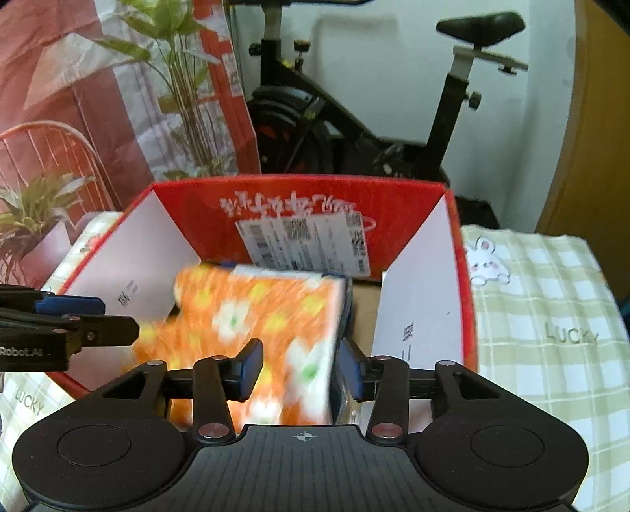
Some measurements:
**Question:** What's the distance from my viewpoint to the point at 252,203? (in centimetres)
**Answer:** 27.3 cm

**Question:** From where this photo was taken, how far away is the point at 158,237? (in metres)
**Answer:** 0.302 m

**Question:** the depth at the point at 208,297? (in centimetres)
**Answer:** 25.5 cm

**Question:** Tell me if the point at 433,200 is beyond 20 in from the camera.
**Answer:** nope

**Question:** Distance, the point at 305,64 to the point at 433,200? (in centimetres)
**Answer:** 112.0 cm

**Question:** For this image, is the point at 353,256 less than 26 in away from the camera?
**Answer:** yep

